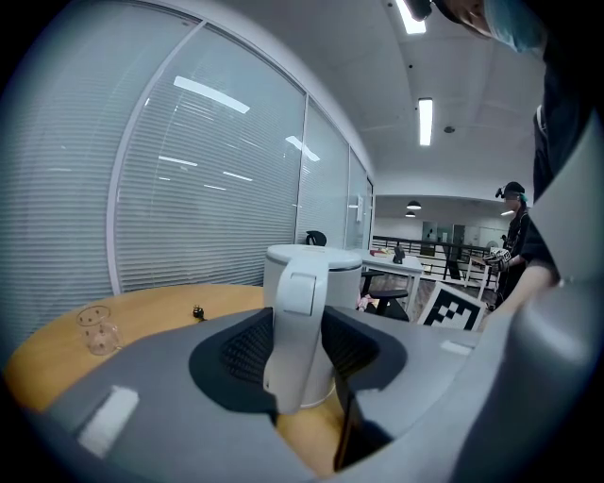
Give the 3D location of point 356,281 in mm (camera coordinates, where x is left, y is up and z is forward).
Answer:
(-64, -48, 157)

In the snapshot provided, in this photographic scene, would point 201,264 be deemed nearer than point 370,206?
Yes

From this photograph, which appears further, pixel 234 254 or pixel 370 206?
pixel 370 206

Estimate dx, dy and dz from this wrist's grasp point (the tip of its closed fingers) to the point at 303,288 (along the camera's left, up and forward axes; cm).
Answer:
(0.6, 1.8, -0.7)

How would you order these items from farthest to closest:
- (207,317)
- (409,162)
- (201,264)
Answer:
1. (409,162)
2. (201,264)
3. (207,317)

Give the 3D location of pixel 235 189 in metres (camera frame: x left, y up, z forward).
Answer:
(0.357, 0.279, 0.712)

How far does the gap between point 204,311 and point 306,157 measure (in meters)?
1.273

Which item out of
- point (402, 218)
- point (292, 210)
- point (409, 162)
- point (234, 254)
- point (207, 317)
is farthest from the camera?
point (402, 218)

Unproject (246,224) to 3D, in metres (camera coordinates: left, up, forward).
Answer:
(0.315, 0.095, 0.795)

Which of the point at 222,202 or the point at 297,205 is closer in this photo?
the point at 222,202

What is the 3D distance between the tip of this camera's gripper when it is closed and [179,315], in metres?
0.466

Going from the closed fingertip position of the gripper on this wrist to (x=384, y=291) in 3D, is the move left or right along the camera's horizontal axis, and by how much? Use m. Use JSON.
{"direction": "right", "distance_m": 0.534}

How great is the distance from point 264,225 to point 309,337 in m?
0.851

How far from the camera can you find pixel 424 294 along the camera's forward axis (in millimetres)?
2346

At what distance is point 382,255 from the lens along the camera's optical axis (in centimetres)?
178.2

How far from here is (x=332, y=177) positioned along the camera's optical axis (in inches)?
61.16

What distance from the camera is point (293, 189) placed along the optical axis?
1.071 m

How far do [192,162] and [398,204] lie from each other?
5.168 metres

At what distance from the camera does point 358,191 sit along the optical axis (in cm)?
235.2

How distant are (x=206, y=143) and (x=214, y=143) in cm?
4.6

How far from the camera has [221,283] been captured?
2.284 ft

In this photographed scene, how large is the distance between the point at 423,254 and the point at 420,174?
227.3cm

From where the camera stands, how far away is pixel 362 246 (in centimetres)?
295.6

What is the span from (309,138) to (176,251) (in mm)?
1328

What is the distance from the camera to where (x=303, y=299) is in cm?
10.0

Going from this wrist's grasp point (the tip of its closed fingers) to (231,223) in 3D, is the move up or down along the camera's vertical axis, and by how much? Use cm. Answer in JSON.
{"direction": "up", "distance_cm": 14.6}

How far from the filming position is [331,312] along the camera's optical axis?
0.097 m
